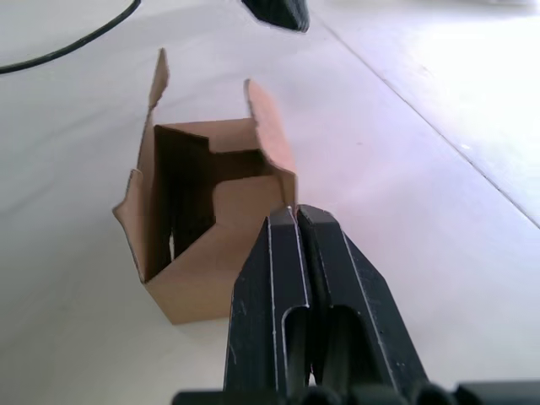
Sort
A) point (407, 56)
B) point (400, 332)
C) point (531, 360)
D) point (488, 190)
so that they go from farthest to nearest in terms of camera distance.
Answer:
point (407, 56) → point (488, 190) → point (531, 360) → point (400, 332)

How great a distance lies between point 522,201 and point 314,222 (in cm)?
21.2

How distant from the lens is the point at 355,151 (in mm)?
254

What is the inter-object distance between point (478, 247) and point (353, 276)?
18.3 cm

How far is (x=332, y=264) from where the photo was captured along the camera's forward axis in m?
0.07

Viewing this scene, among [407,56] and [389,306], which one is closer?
[389,306]

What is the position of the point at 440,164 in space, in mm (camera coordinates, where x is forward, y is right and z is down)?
(244, 128, -27)

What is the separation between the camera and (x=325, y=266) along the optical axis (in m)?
0.07

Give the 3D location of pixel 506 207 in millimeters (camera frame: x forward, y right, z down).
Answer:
(220, 161, 5)

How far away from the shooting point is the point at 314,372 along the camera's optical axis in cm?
6.7

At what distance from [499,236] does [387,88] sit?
157 mm

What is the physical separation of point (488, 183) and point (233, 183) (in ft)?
0.65

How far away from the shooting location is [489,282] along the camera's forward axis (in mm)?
192

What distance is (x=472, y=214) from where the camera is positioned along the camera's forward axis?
22.0 cm

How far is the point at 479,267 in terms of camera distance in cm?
19.8

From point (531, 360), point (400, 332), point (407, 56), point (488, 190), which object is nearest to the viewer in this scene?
point (400, 332)

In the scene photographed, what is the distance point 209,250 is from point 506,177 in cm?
22.0

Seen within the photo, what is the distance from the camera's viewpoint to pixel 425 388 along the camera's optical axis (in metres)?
0.05

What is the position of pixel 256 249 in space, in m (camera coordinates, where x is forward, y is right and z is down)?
(0.072, -0.003, 0.011)

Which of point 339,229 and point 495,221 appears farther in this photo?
point 495,221

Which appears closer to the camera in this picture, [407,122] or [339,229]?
[339,229]

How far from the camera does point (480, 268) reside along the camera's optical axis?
197mm
